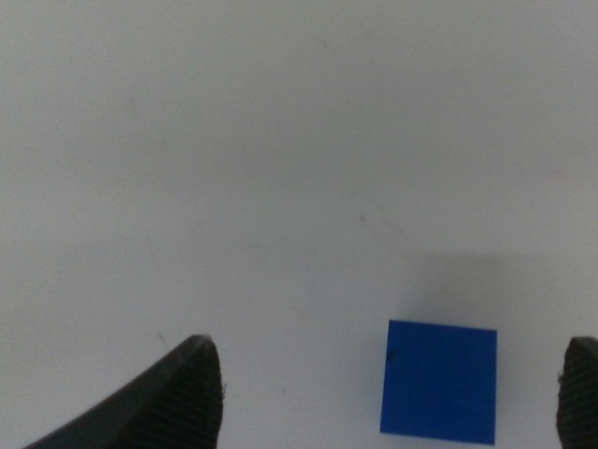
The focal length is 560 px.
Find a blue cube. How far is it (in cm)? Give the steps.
Pixel: (440, 378)
Opposite edges: (385, 377), (494, 387)
Span in the image = √((494 − 385)² + (387 − 377)²) = 109 px
Actual span ≈ 4.7 cm
Distance = focal length × actual span ÷ span in the image = 560 × 4.7 ÷ 109 = 24.1 cm
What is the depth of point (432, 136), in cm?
34.8
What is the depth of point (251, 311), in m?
0.318
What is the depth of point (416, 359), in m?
0.249
